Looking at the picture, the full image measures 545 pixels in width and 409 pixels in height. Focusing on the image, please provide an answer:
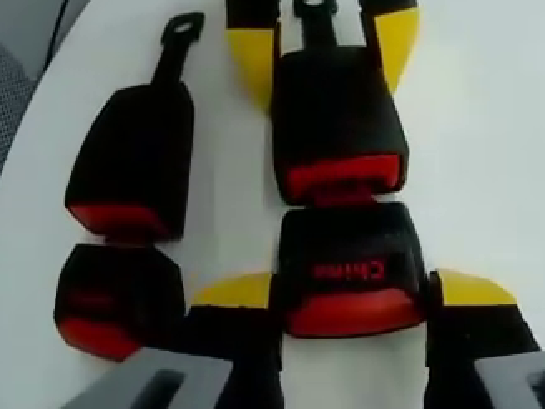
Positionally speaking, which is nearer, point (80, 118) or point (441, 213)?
point (441, 213)

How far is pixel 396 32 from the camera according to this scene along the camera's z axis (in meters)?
0.13

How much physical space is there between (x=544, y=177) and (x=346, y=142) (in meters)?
0.10

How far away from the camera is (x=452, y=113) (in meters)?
0.15

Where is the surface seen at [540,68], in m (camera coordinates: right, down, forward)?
(0.156, -0.074, 0.151)

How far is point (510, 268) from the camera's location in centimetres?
12.7

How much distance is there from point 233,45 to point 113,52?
0.468 feet

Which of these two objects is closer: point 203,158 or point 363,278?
point 363,278

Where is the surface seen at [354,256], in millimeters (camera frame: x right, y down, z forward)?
(27, 18, 117)

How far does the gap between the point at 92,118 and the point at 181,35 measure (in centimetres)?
7.8

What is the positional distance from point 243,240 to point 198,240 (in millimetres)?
21

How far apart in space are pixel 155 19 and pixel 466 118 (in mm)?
229

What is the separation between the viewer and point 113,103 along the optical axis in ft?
0.51

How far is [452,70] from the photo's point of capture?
6.42 inches

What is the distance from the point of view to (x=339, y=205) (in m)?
0.13

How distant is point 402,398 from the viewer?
11.7 centimetres

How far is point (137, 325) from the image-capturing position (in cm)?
11.1

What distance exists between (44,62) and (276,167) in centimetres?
25.8

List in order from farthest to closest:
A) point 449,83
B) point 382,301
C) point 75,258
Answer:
point 449,83, point 75,258, point 382,301

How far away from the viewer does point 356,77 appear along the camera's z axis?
0.456ft

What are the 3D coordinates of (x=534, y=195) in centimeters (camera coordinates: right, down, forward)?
(12.2, 0.2, 13.4)

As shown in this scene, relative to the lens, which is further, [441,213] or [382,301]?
[441,213]

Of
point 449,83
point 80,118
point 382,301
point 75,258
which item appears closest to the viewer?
point 382,301
